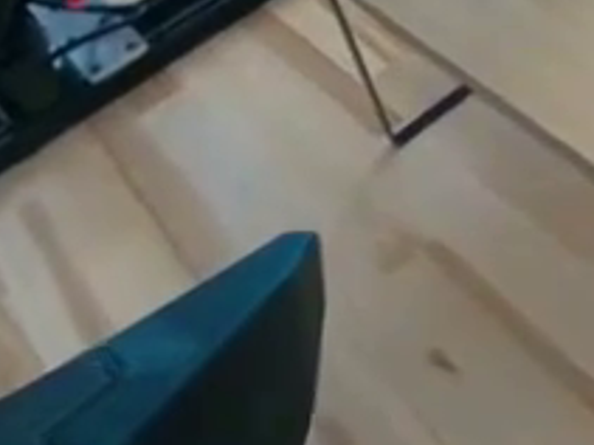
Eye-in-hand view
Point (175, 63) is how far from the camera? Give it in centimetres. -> Roughly 75.3 centimetres.
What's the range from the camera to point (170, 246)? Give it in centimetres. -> Roughly 62.6 centimetres.
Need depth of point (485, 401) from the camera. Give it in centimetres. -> Roughly 46.9 centimetres.
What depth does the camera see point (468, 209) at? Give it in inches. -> Roughly 21.6 inches.
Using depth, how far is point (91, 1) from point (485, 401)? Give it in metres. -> Roughly 0.520 metres.
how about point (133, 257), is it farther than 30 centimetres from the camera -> Yep.
